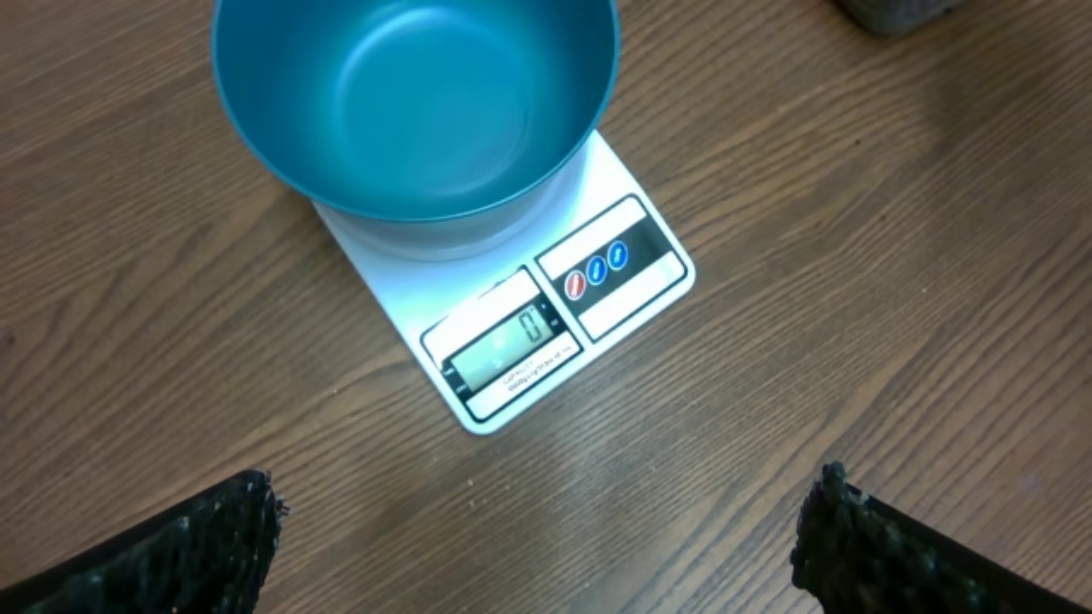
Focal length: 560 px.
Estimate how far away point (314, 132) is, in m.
0.274
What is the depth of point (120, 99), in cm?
32.6
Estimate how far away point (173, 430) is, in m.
0.291
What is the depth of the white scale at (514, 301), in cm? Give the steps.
Actual span ≈ 15.1 cm
Opposite edges: (395, 325), (624, 168)
Apparent span = sqrt((624 - 395)^2 + (325 - 168)^2) = 278 px
Depth = focal length * actual span / apparent span = 560 * 15.1 / 278 = 30.4 cm
